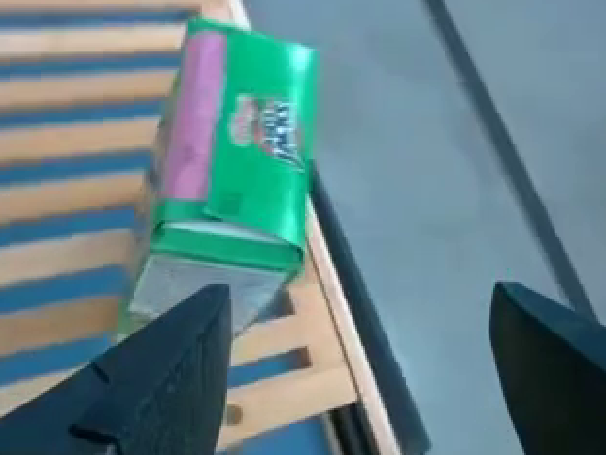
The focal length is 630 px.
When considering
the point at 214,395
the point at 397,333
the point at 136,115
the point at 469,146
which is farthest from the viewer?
the point at 469,146

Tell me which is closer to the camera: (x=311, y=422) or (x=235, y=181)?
(x=235, y=181)

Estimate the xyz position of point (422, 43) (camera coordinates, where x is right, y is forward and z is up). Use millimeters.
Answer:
(361, 1884, 554)

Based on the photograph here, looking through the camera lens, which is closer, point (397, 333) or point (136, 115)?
point (136, 115)

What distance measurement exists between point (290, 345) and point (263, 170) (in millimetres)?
141

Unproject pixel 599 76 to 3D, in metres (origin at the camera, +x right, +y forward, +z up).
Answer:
(1.012, 2.115, 0.514)

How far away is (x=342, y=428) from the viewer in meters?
0.45

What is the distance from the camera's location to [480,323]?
1516mm

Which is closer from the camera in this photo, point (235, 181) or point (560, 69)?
point (235, 181)

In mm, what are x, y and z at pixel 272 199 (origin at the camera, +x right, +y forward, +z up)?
(-8, 166, 7)

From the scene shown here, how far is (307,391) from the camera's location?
28.7cm

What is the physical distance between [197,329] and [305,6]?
181.2cm

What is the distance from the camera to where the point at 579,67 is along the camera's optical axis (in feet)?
6.88

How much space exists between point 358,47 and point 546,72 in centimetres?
68.3

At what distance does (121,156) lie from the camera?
303 millimetres

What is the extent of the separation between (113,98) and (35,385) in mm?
138

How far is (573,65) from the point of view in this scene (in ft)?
6.86

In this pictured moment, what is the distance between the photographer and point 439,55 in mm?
1882

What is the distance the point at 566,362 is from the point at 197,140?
0.367 feet

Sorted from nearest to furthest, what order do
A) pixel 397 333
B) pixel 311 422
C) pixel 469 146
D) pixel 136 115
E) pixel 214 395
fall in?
pixel 214 395, pixel 136 115, pixel 311 422, pixel 397 333, pixel 469 146

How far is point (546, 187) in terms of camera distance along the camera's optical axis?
1802mm

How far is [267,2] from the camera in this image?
5.689ft

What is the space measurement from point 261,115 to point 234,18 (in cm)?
20.5
